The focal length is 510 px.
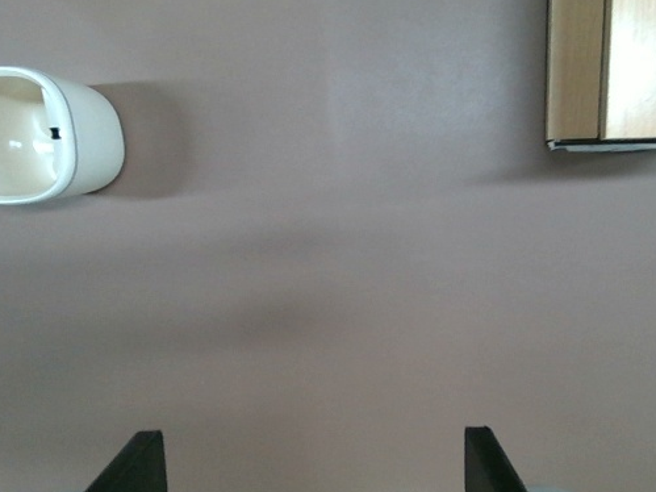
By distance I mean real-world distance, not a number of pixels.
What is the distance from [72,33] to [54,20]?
0.025 meters

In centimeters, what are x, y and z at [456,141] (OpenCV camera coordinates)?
(15.4, -12.5, 59.8)

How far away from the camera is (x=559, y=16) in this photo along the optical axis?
544mm

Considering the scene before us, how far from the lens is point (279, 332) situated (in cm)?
66.0

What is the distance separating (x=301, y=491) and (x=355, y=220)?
38.8cm

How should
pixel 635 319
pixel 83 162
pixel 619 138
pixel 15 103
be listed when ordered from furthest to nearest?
pixel 635 319
pixel 15 103
pixel 83 162
pixel 619 138

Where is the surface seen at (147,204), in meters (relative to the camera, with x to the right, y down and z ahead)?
(-0.224, -0.052, 0.641)

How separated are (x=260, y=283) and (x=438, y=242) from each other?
9.03 inches

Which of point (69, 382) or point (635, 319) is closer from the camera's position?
point (635, 319)

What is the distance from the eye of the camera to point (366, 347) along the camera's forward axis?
656 millimetres

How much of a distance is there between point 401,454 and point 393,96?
468mm

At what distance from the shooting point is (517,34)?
57.1 centimetres

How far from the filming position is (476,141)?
59.7 centimetres

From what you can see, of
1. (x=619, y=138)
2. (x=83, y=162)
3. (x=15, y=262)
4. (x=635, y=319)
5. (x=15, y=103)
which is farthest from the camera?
(x=15, y=262)

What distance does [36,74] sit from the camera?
0.490 meters

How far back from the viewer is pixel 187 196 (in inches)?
25.03

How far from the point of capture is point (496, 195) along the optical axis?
607 millimetres

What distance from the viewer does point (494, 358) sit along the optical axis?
646 mm

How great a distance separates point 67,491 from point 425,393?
525mm

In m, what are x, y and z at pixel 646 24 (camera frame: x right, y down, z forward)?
(0.275, -0.192, 0.423)

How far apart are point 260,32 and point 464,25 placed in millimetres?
235

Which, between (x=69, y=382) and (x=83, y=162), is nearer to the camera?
(x=83, y=162)

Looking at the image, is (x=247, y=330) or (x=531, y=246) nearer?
(x=531, y=246)
